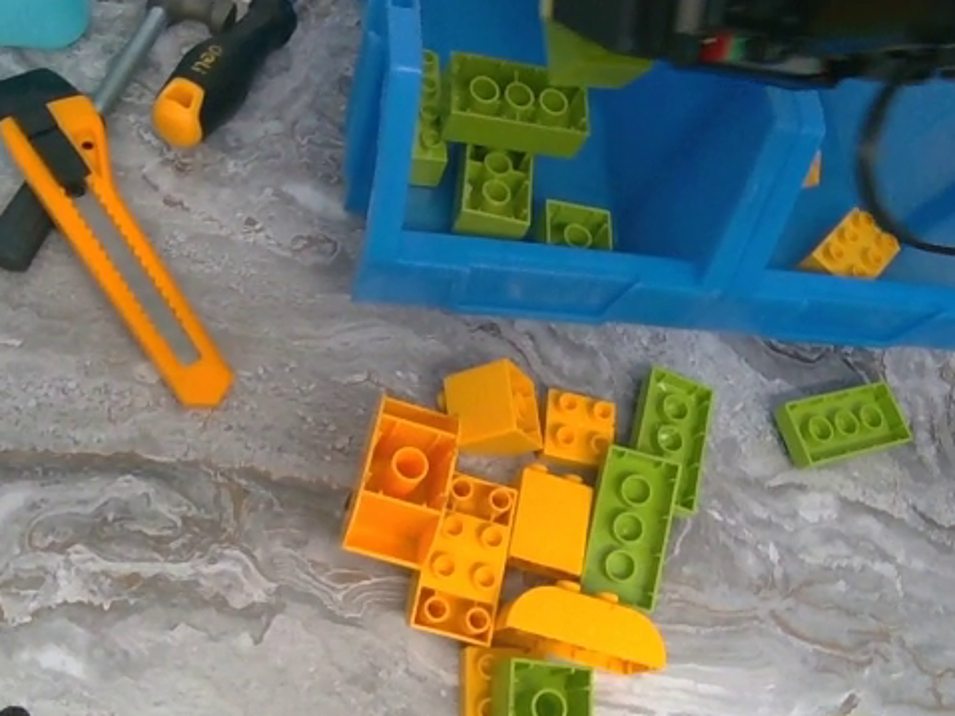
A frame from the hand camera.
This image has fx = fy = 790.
Question: right or left: to end up in the horizontal centre of the frame, which way does the green lego at x=840, y=425 move?
Answer: Left

Question: With the gripper fingers opening to 20 mm, is the green lego at x=840, y=425 too wide to fit between them? (Y/N)
Answer: Y

